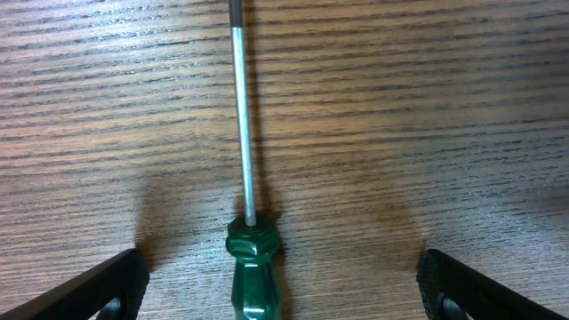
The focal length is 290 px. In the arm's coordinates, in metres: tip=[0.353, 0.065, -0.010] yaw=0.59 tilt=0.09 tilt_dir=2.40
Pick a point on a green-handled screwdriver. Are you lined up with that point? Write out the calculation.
Green-handled screwdriver: at (253, 240)
Going straight down, the gripper lands at: (282, 263)
Error right in the picture ≈ -0.008 m
Error up in the picture ≈ 0.017 m
Picture right, in the arm's axes = (cos(yaw), sin(yaw)) = (cos(0.59), sin(0.59)) = (0.831, 0.556)
Picture up, in the arm's axes = (-sin(yaw), cos(yaw)) = (-0.556, 0.831)
Move = error right × picture right + error up × picture up = -0.008 × (0.831, 0.556) + 0.017 × (-0.556, 0.831) = (-0.016, 0.010) m
Target = tip + move = (0.353, 0.065) + (-0.016, 0.010) = (0.337, 0.075) m
Length of the move = √((-0.016)² + 0.010²) = 0.019 m
Lined up (within 0.02 m)? 0.019 < 0.02, so yes
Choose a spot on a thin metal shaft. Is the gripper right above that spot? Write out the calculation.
Thin metal shaft: at (237, 63)
Going straight down, the gripper lands at: (282, 263)
Error right in the picture ≈ -0.011 m
Error up in the picture ≈ 0.063 m
Picture right, in the arm's axes = (cos(yaw), sin(yaw)) = (cos(0.59), sin(0.59)) = (0.831, 0.556)
Picture up, in the arm's axes = (-sin(yaw), cos(yaw)) = (-0.556, 0.831)
Move = error right × picture right + error up × picture up = -0.011 × (0.831, 0.556) + 0.063 × (-0.556, 0.831) = (-0.044, 0.046) m
Target = tip + move = (0.353, 0.065) + (-0.044, 0.046) = (0.309, 0.111) m
Length of the move = √((-0.044)² + 0.046²) = 0.064 m
Lined up (within 0.02 m)? 0.064 ≥ 0.02, so no
